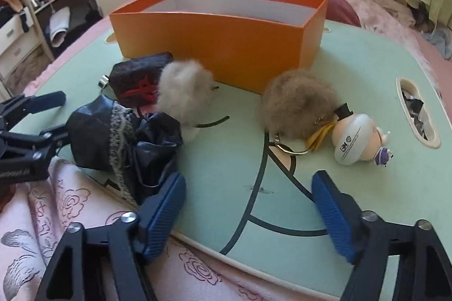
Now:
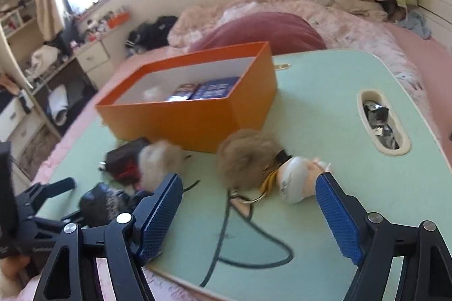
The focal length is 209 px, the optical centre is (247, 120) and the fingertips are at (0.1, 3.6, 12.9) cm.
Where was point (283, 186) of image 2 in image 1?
[346, 142]
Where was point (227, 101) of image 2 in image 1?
[302, 30]
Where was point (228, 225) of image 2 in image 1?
[264, 177]
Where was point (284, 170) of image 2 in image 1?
[348, 124]
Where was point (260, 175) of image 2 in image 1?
[311, 125]
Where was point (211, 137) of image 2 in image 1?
[254, 70]
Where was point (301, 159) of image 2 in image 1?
[368, 118]
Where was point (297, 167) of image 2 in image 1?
[365, 125]
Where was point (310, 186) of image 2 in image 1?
[370, 149]
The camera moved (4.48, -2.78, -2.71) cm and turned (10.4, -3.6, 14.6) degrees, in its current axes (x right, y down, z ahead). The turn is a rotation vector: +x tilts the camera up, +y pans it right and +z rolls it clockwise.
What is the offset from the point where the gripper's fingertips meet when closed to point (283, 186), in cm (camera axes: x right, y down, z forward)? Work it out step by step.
In image 1: (346, 142)
Lens distortion: small
With the camera's turn undone = (346, 142) rotated by (-10.4, 3.6, -14.6) degrees = (373, 153)
Disparity in x = 373 - 283 = 90 px
Pixels from centre = 373 - 247 = 126 px
Depth = (focal length × move right - pixels from centre × move ahead) / disparity = (209 × 4.48 - 126 × (-2.71)) / 90 = (936.32 - (-341.46)) / 90 = 1277.78 / 90 = 14.2 cm
Right of the camera ≈ 2.5 cm
Down from the camera ≈ 4.7 cm
From the fingertips = (right, down, depth) - fingertips = (2.5, 4.7, 14.2) - (0.1, 3.6, 12.9) = (2.4, 1.1, 1.3) cm
Between the fingers? maybe
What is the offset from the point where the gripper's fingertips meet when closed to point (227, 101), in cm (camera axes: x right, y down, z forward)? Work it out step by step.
In image 1: (302, 30)
Lens distortion: significant, but it mostly cancels in the depth
With the camera's turn undone = (302, 30) rotated by (-10.4, 3.6, -14.6) degrees = (293, 59)
Disparity in x = 293 - 227 = 66 px
Pixels from centre = 293 - 247 = 46 px
Depth = (focal length × move right - pixels from centre × move ahead) / disparity = (209 × 4.48 - 46 × (-2.71)) / 66 = (936.32 - (-124.66)) / 66 = 1060.98 / 66 = 16.1 cm
Right of the camera = (x - centre x) × depth / focal length = (227 - 247) × 16.1 / 209 = -1.5 cm
Down from the camera = (y - centre y) × depth / focal length = (101 - 120) × 16.1 / 209 = -1.5 cm
From the fingertips = (right, down, depth) - fingertips = (-1.5, -1.5, 16.1) - (0.1, 3.6, 12.9) = (-1.6, -5.1, 3.2) cm
Between the fingers? no
